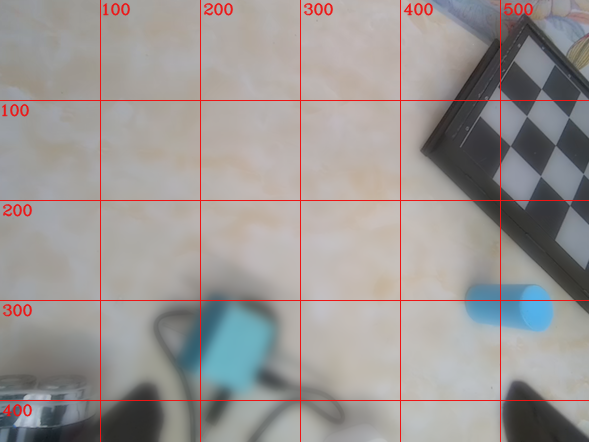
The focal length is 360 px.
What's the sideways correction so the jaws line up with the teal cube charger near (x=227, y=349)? left 6.1 cm
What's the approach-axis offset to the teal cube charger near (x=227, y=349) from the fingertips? 8.4 cm
